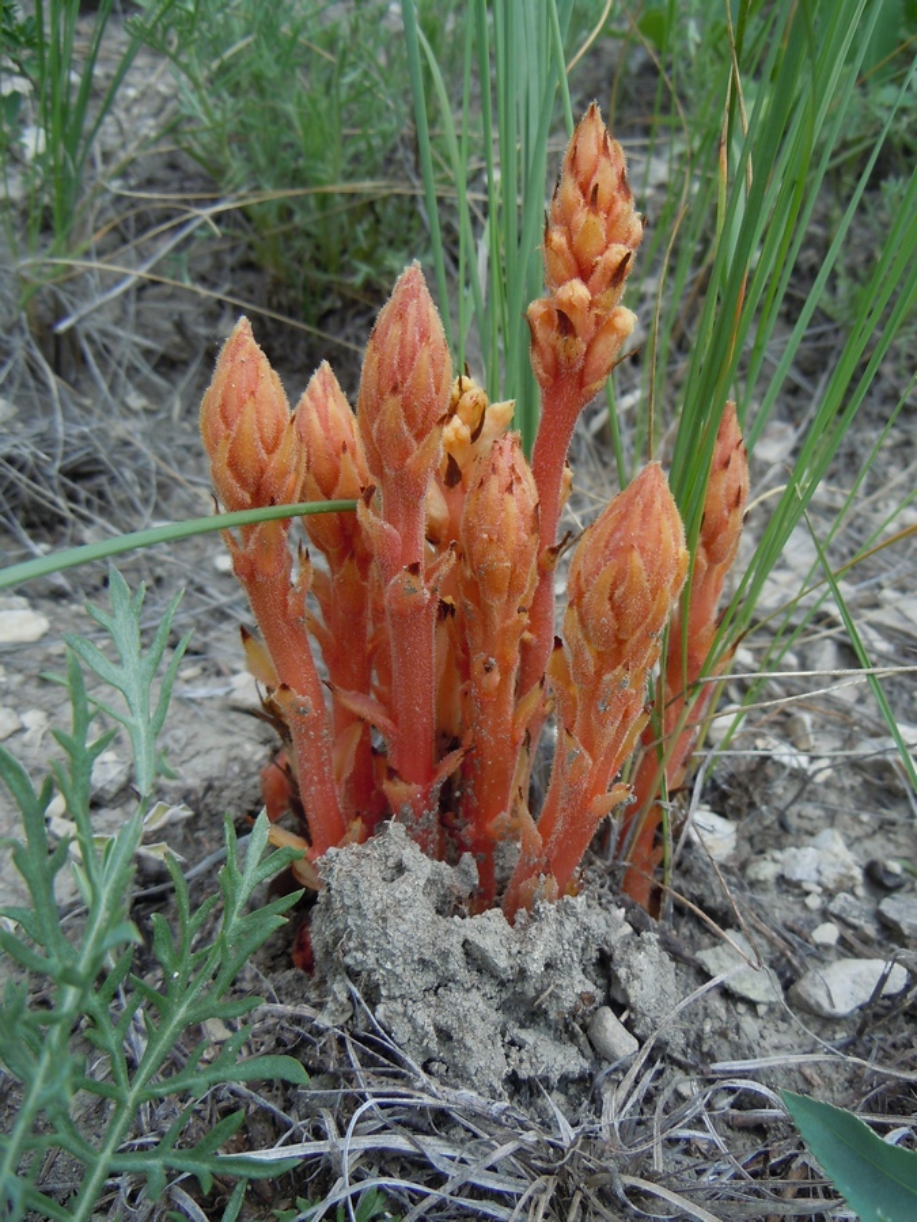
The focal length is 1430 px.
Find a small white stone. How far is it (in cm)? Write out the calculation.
Pixel: (743, 972)
Edge pixels: (709, 947), (779, 1001)
Size in pixels = √((779 - 709)² + (1001 - 947)²) = 88 px
Physical size ≈ 2.4 cm
Depth = focal length · physical size / size in pixels = 1430 · 2.4 / 88 = 39.0 cm
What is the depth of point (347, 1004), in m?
0.334
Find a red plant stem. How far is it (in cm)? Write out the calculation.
Pixel: (300, 684)
Edge pixels: (257, 538), (333, 845)
Size in pixels = √((333 - 257)² + (845 - 538)²) = 316 px
Physical size ≈ 7.5 cm
Depth = focal length · physical size / size in pixels = 1430 · 7.5 / 316 = 33.9 cm
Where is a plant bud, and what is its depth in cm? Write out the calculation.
Pixel: (404, 380)
Edge pixels: (396, 473), (415, 264)
Size in pixels = √((415 - 396)² + (473 - 264)²) = 210 px
Physical size ≈ 4.5 cm
Depth = focal length · physical size / size in pixels = 1430 · 4.5 / 210 = 30.6 cm
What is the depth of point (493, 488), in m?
0.310
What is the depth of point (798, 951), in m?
0.397
